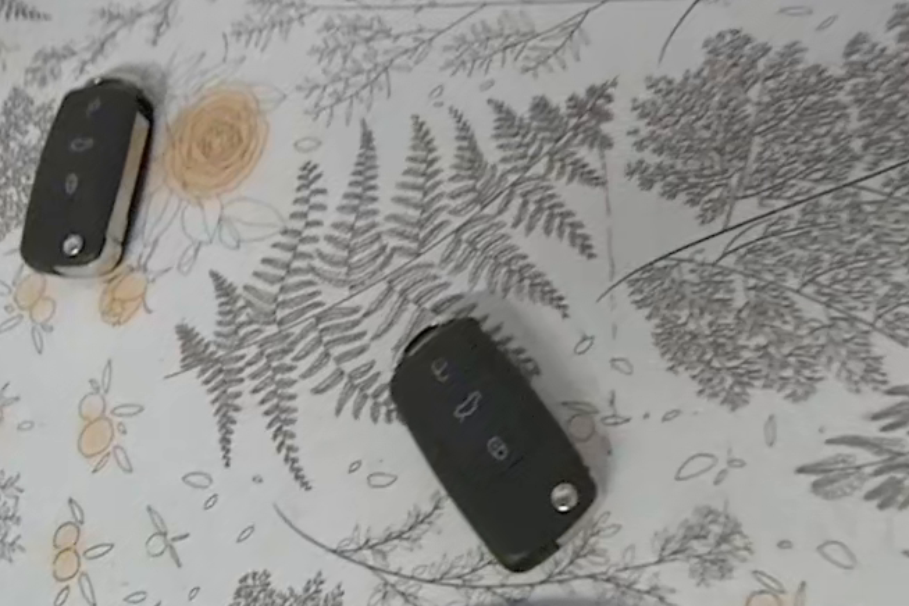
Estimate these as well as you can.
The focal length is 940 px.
### Actual length of the black flip car key seen at column 102, row 129, please.
Around 0.067 m long.

### Quick one: depth of the black flip car key seen at column 102, row 129?
0.317 m.

